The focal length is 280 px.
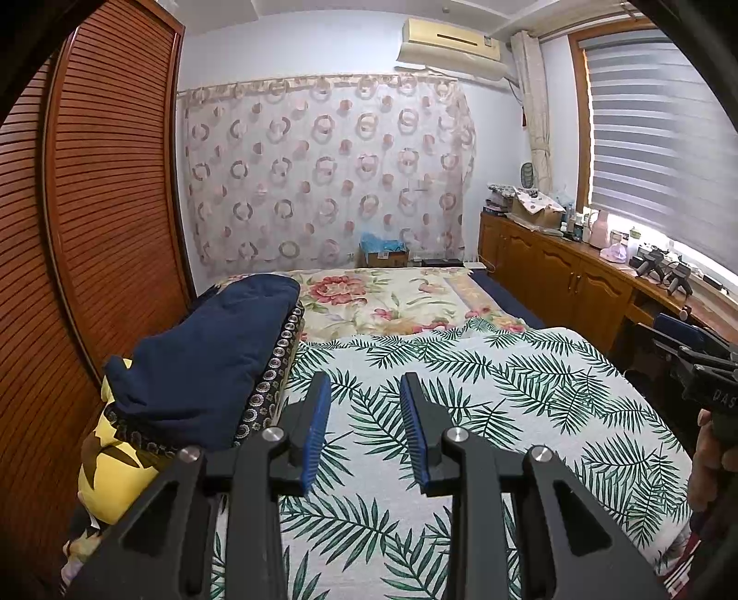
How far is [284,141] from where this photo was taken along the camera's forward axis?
1.754 m

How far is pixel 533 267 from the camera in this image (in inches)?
65.16

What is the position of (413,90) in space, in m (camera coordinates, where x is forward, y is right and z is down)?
(1.692, 0.364, -1.646)

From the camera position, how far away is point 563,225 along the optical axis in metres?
1.549

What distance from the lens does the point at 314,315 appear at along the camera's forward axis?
112.2cm

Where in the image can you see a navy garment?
(208, 360)

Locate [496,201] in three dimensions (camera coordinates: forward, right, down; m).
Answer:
(2.003, 1.051, -0.839)

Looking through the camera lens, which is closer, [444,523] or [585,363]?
[444,523]

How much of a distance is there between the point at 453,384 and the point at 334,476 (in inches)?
8.23

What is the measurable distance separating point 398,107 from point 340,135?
501mm

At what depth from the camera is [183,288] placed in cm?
114.5

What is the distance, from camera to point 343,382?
1.252 feet

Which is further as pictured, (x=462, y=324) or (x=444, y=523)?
(x=462, y=324)

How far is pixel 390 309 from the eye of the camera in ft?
3.834

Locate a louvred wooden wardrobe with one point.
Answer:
(92,208)

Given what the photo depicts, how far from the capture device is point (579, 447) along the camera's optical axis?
0.794 ft

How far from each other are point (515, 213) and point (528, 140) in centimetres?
82.8

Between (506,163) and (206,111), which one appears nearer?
(206,111)

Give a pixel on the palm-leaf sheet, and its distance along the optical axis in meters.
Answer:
[508,393], 0.348 meters

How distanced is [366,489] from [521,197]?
203.5 cm
